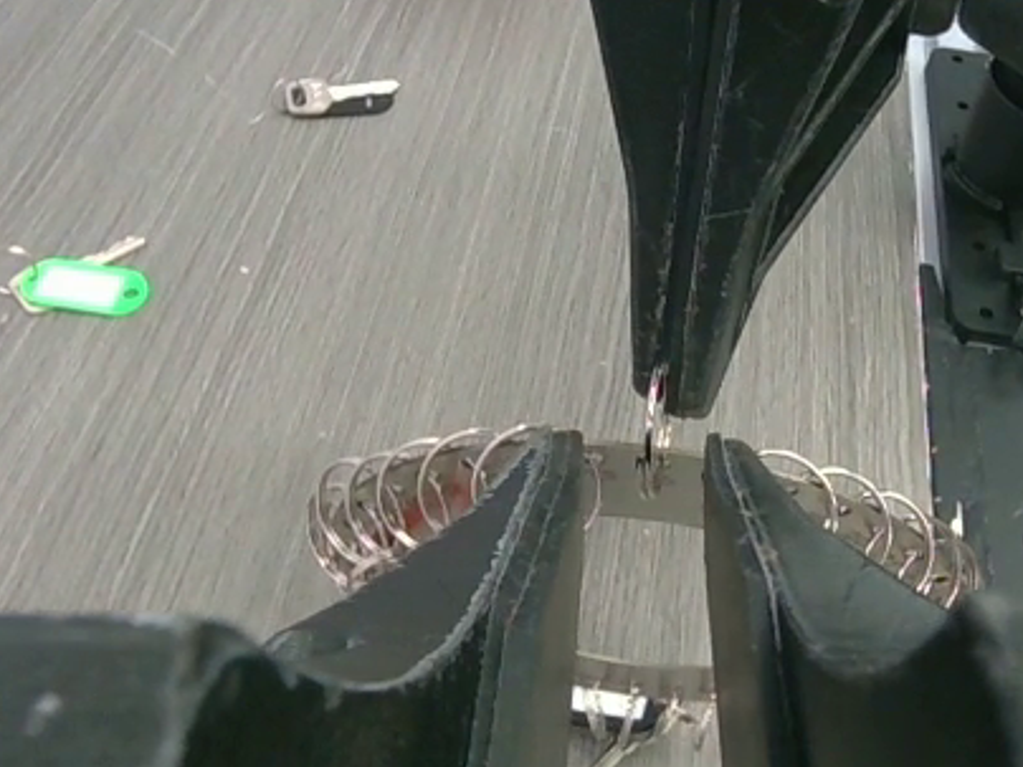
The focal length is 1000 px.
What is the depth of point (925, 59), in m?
0.550
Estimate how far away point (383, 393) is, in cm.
38.4
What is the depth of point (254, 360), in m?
0.388
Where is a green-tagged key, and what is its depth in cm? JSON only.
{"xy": [79, 287], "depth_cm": 39.7}
